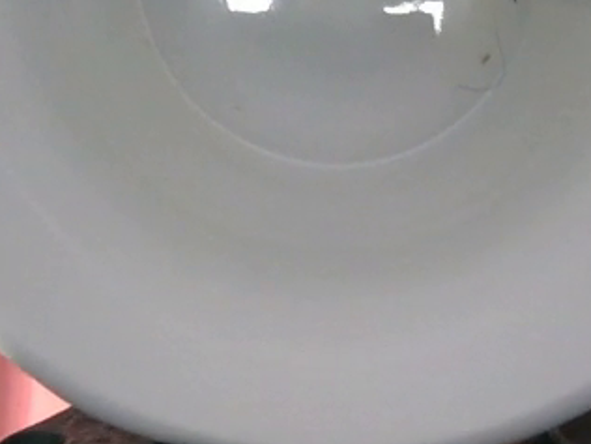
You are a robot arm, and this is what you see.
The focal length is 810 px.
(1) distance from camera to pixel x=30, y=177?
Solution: Somewhere near 3in.
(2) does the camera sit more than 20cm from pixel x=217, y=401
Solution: no
